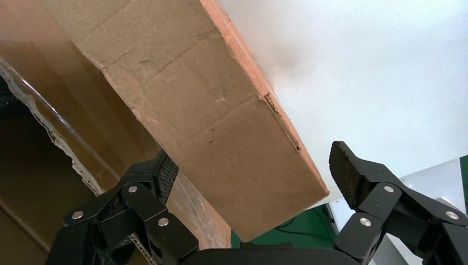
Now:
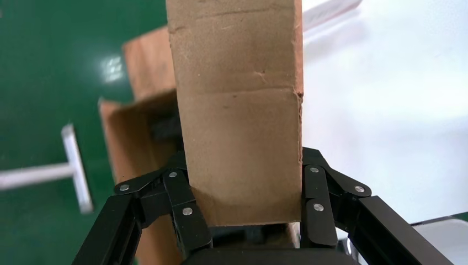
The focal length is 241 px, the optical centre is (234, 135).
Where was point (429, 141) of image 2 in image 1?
[413, 70]
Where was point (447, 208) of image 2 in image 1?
[426, 158]
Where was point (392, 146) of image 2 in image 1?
[357, 87]
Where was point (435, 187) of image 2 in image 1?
[414, 136]
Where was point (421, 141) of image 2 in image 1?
[401, 72]
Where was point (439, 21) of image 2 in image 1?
out of view
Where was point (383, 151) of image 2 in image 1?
[344, 96]
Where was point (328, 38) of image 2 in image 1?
out of view
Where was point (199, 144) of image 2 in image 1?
moved
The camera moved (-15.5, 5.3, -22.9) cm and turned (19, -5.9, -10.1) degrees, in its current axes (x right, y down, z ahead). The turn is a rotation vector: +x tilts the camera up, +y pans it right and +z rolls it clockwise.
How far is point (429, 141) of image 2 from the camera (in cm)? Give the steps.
Match in image 1: (413, 70)
Lens distortion: small
Corrected for the turn = (413, 70) rotated by (-19, 5.9, 10.1) degrees = (454, 186)
Shift in y = 186 − 141 = 45 px
Pixels from centre = 186 − 135 = 51 px
Depth = (focal length × move down − pixels from centre × move ahead) / shift = (241 × 5.3 − 51 × (-22.9)) / 45 = (1277.3 − (-1167.9)) / 45 = 2445.2 / 45 = 54.3 cm
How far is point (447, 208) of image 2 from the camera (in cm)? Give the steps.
Match in image 1: (426, 158)
Lens distortion: small
Corrected for the turn = (426, 158) rotated by (-19, 5.9, 10.1) degrees = (483, 298)
Shift in y = 298 − 208 = 90 px
Pixels from centre = 298 − 135 = 163 px
Depth = (focal length × move down − pixels from centre × move ahead) / shift = (241 × 5.3 − 163 × (-22.9)) / 90 = (1277.3 − (-3732.7)) / 90 = 5010 / 90 = 55.7 cm
